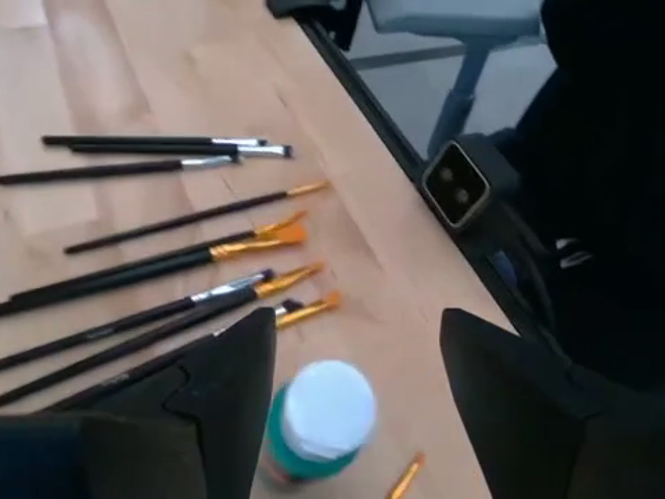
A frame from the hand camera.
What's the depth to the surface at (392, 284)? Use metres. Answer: 0.273 m
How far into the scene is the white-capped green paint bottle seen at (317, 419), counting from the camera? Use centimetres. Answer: 12.7 cm
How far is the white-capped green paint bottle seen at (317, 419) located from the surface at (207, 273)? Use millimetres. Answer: 146 mm
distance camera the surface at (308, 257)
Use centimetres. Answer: 27.1 cm
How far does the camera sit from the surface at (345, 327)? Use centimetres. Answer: 25.1 cm
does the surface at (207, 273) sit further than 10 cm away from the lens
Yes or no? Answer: Yes
